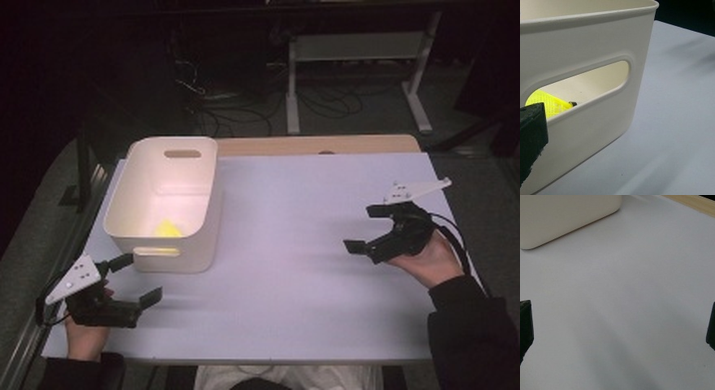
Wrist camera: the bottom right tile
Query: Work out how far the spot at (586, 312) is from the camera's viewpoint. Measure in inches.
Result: ~9.4 in
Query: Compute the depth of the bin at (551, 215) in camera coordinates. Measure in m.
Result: ~0.299 m
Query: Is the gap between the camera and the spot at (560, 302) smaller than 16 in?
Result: yep
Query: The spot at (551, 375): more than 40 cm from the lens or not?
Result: nope
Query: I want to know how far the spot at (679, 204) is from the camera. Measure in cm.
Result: ~39.9 cm
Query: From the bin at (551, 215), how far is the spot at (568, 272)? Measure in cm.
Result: ~10.8 cm
